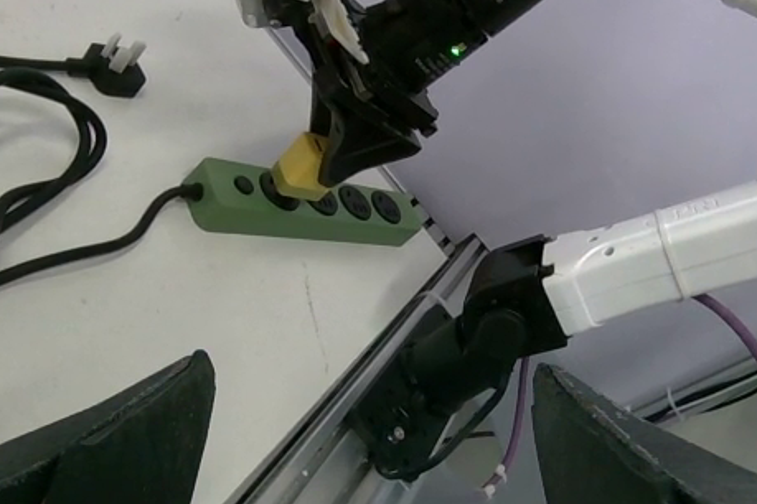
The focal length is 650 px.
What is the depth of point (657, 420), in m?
0.76
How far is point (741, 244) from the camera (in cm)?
37.9
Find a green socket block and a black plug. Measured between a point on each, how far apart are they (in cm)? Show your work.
Green socket block: at (243, 203), depth ≈ 46.3 cm
Black plug: at (108, 63), depth ≈ 45.5 cm
Difference across the image ≈ 13.7 cm
Depth difference = 46.3 - 45.5 = 0.8 cm
Straight-line distance = sqrt(difference across the image^2 + depth difference^2) = sqrt(13.7^2 + 0.8^2) = 13.7 cm
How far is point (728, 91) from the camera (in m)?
0.63
